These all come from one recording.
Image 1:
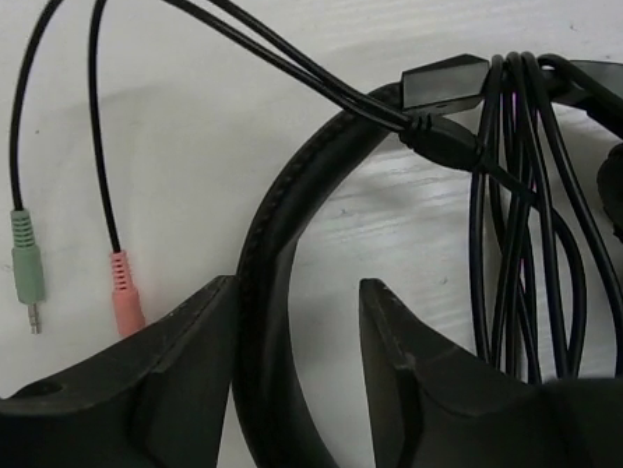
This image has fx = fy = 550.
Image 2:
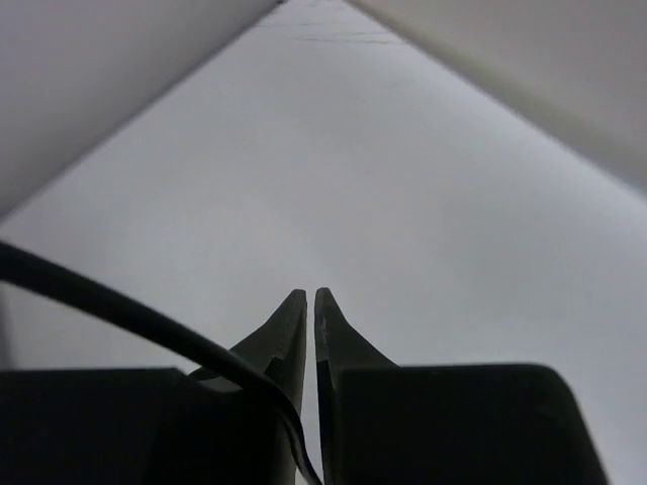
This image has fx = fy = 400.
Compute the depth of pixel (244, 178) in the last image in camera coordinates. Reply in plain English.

Depth: 550 mm.

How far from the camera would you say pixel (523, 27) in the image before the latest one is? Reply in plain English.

Looks like 189 mm.

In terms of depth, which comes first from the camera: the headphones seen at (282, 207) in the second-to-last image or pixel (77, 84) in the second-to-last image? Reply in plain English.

The headphones seen at (282, 207) in the second-to-last image.

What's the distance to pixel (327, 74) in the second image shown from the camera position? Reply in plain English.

Close to 573 mm.

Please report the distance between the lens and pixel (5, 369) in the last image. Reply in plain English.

It's roughly 569 mm from the lens.

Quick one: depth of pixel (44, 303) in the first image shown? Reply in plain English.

Roughly 194 mm from the viewpoint.

